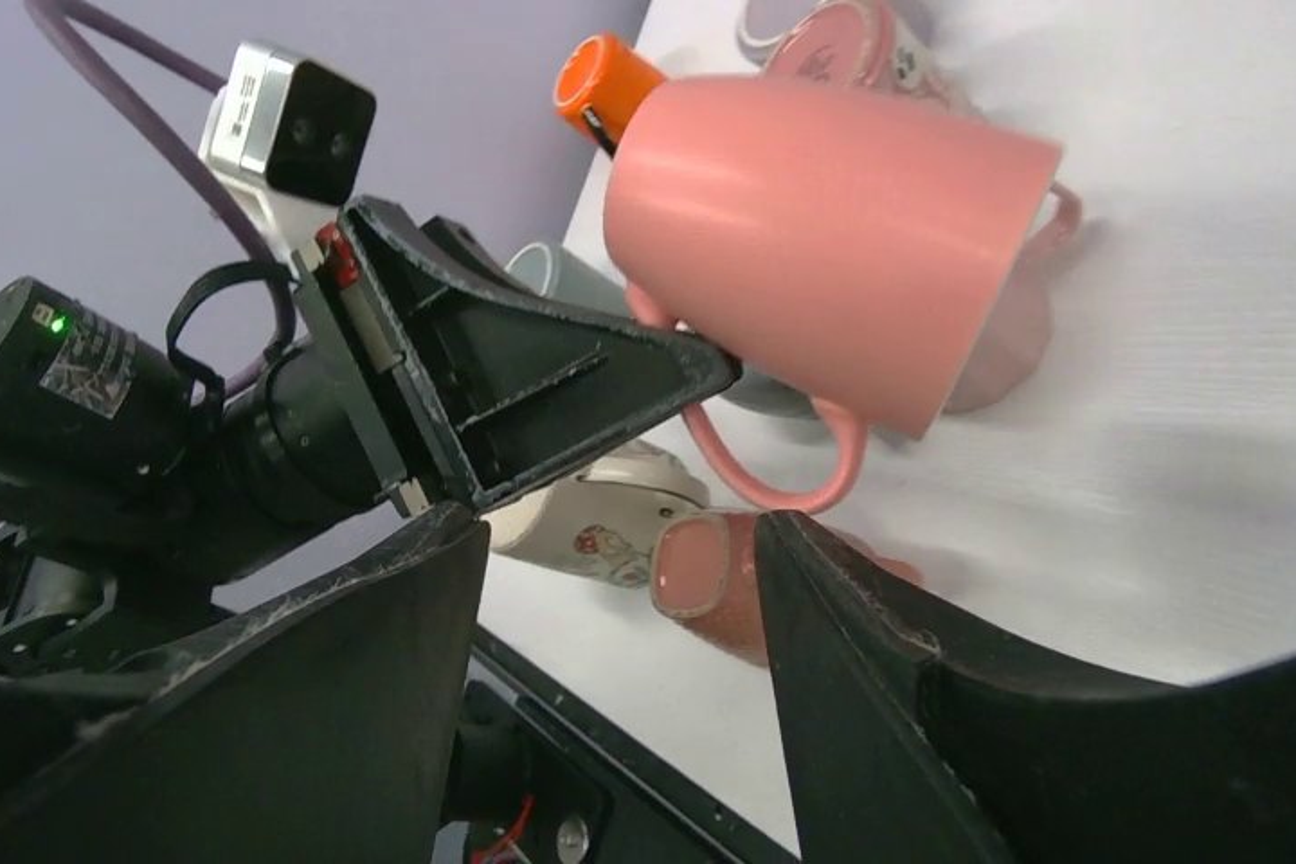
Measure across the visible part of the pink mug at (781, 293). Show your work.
True span ≈ 9.9 cm
Edges: (615, 263), (982, 331)
Apparent span = √((982 − 615)² + (331 − 263)²) = 373 px
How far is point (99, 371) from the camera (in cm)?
22.1
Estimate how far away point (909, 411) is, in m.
0.19
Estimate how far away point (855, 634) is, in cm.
8.9
